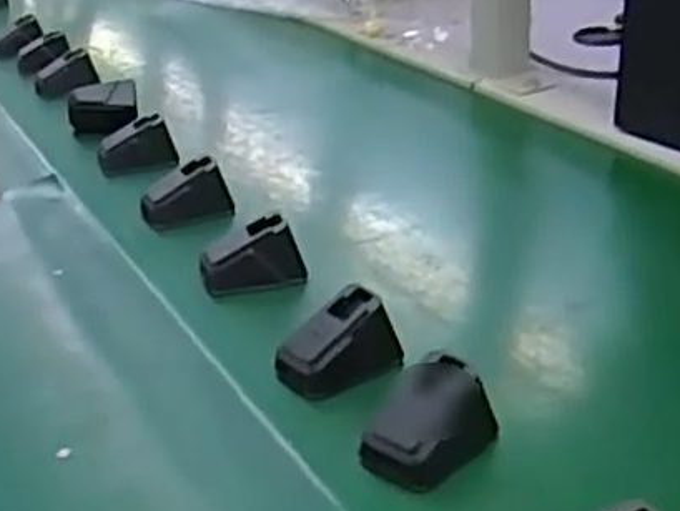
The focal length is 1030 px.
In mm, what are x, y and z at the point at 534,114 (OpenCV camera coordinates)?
(157, -123, 940)

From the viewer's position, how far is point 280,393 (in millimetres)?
600

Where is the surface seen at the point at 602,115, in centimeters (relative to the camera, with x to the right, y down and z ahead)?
(20.4, -11.6, 91.2)

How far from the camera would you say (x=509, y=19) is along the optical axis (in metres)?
1.194

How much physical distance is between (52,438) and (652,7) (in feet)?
2.006

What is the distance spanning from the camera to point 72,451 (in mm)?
540

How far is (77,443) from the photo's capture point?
21.44 inches

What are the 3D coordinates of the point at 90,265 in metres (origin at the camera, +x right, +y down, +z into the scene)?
(-0.179, 0.008, 0.717)

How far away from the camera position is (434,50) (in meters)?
1.093

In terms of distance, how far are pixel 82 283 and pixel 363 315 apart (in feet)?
0.713

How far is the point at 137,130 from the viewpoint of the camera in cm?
87.8

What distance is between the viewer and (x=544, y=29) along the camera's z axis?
1.157 meters

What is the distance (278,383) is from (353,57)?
624 mm

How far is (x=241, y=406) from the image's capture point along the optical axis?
0.575 meters

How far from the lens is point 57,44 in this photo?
112.7 centimetres
